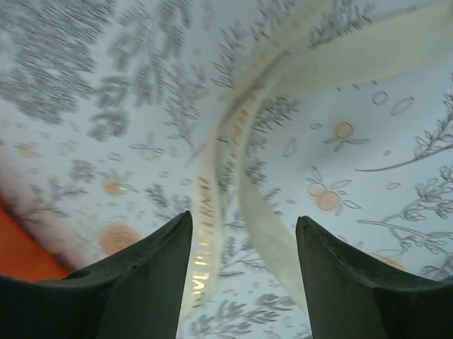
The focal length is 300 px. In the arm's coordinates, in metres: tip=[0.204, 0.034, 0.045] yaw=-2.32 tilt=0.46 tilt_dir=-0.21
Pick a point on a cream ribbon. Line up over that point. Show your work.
Cream ribbon: pixel (394, 46)
Where the gripper would land: (259, 187)
Error right in the image ~ 0.059 m
Error up in the image ~ 0.079 m
Image right, in the arm's axes = (cos(yaw), sin(yaw)) = (cos(-2.32), sin(-2.32)) = (-0.681, -0.732)
Image up, in the arm's axes = (-sin(yaw), cos(yaw)) = (0.732, -0.681)
Move = error right * image right + error up * image up = 0.059 * (-0.681, -0.732) + 0.079 * (0.732, -0.681) = (0.018, -0.097) m
New position = tip + move = (0.204, 0.034) + (0.018, -0.097) = (0.222, -0.063) m
Length of the move = sqrt(0.018**2 + (-0.097)**2) = 0.099 m
Lined up before moving (within 0.02 m)? 0.099 >= 0.02, so no
